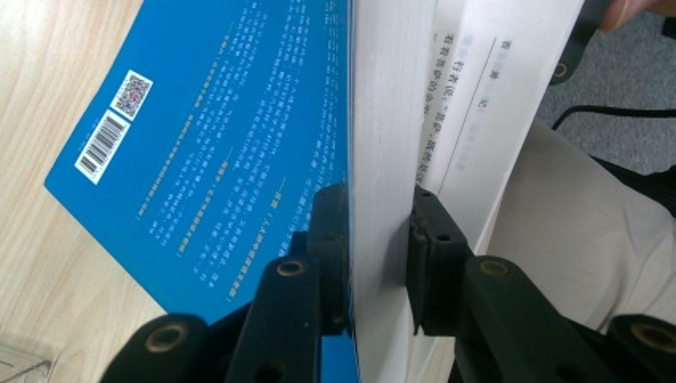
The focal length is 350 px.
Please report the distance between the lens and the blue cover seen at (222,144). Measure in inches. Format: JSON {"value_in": 7.9}
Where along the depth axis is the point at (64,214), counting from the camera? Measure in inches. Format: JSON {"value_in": 9.4}
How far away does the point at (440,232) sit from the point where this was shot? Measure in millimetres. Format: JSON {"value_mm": 82}
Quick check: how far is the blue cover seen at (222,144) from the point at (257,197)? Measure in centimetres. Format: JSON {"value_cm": 3.9}
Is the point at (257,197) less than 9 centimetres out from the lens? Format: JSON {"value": false}
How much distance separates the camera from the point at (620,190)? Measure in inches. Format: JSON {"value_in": 12.5}
